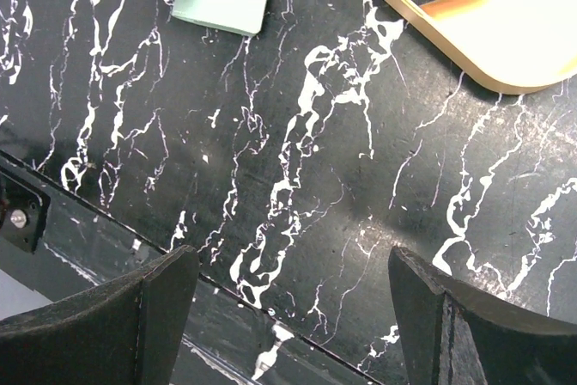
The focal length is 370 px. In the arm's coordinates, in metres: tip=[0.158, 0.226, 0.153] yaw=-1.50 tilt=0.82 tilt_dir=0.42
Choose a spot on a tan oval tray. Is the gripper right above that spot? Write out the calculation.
Tan oval tray: at (520, 43)
Going straight down, the gripper lands at: (361, 212)
Gap right in the picture ≈ 0.101 m
Gap up in the picture ≈ 0.111 m
Picture right, in the arm's axes = (cos(yaw), sin(yaw)) = (cos(-1.50), sin(-1.50)) = (0.071, -0.997)
Picture up, in the arm's axes = (-sin(yaw), cos(yaw)) = (0.997, 0.071)
Move = gap right × picture right + gap up × picture up = 0.101 × (0.071, -0.997) + 0.111 × (0.997, 0.071) = (0.118, -0.093) m
Target = tip + move = (0.158, 0.226) + (0.118, -0.093) = (0.276, 0.133) m
Length of the move = √(0.118² + (-0.093)²) = 0.150 m
Lined up (within 0.02 m)? 0.150 ≥ 0.02, so no
